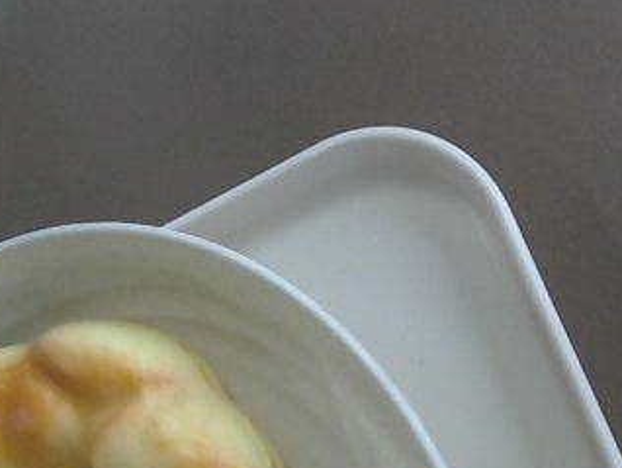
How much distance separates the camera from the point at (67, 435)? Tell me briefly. Estimated at 19.9 cm.
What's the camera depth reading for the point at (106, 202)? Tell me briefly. Its depth is about 25.6 cm.
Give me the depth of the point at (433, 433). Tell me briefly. About 20.2 cm from the camera.
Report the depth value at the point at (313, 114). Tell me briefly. Depth: 23.3 cm.
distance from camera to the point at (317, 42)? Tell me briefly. About 23.7 cm.
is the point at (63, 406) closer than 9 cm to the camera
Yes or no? no
